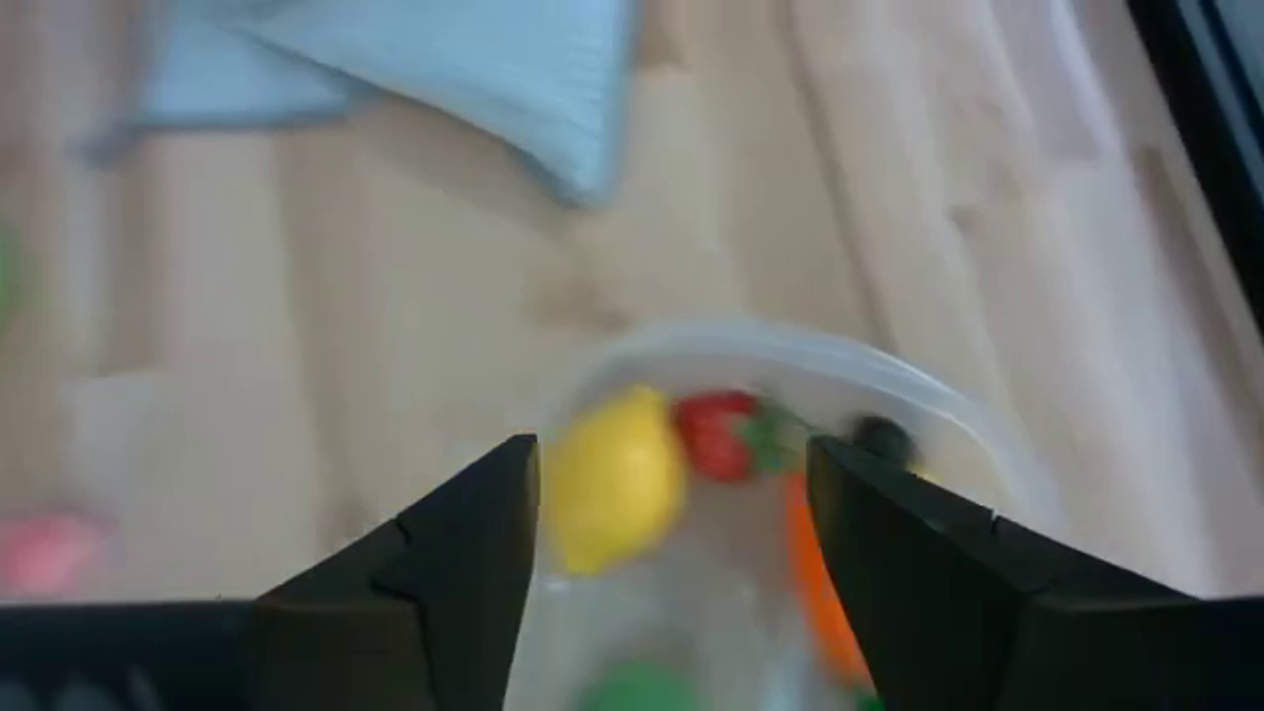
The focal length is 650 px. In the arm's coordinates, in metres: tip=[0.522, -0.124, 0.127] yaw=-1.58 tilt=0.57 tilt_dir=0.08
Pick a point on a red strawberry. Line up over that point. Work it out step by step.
Red strawberry: pixel (719, 435)
Going straight down, the gripper lands at: (678, 478)
Gap right in the picture ≈ 0.014 m
Gap up in the picture ≈ 0.014 m
Picture right, in the arm's axes = (cos(yaw), sin(yaw)) = (cos(-1.58), sin(-1.58)) = (-0.009, -1.000)
Picture up, in the arm's axes = (-sin(yaw), cos(yaw)) = (1.000, -0.009)
Move = gap right * picture right + gap up * picture up = 0.014 * (-0.009, -1.000) + 0.014 * (1.000, -0.009) = (0.014, -0.014) m
New position = tip + move = (0.522, -0.124) + (0.014, -0.014) = (0.536, -0.138) m
Length of the move = sqrt(0.014^2 + (-0.014)^2) = 0.01980 m
Already lined up (within 0.02 m)? 0.01980 < 0.02, so yes
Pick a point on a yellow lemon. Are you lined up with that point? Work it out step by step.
Yellow lemon: pixel (617, 476)
Going straight down, the gripper lands at: (678, 478)
Gap right in the picture ≈ -0.018 m
Gap up in the picture ≈ 0.001 m
Picture right, in the arm's axes = (cos(yaw), sin(yaw)) = (cos(-1.58), sin(-1.58)) = (-0.009, -1.000)
Picture up, in the arm's axes = (-sin(yaw), cos(yaw)) = (1.000, -0.009)
Move = gap right * picture right + gap up * picture up = -0.018 * (-0.009, -1.000) + 0.001 * (1.000, -0.009) = (0.001, 0.018) m
New position = tip + move = (0.522, -0.124) + (0.001, 0.018) = (0.523, -0.106) m
Length of the move = sqrt(0.001^2 + 0.018^2) = 0.018 m
Lined up (within 0.02 m)? 0.018 < 0.02, so yes
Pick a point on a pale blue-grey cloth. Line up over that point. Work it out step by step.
Pale blue-grey cloth: pixel (455, 58)
Going straight down, the gripper lands at: (678, 478)
Gap right in the picture ≈ -0.081 m
Gap up in the picture ≈ 0.155 m
Picture right, in the arm's axes = (cos(yaw), sin(yaw)) = (cos(-1.58), sin(-1.58)) = (-0.009, -1.000)
Picture up, in the arm's axes = (-sin(yaw), cos(yaw)) = (1.000, -0.009)
Move = gap right * picture right + gap up * picture up = -0.081 * (-0.009, -1.000) + 0.155 * (1.000, -0.009) = (0.156, 0.080) m
New position = tip + move = (0.522, -0.124) + (0.156, 0.080) = (0.678, -0.044) m
Length of the move = sqrt(0.156^2 + 0.080^2) = 0.175 m
Already lined up (within 0.02 m)? 0.175 >= 0.02, so no
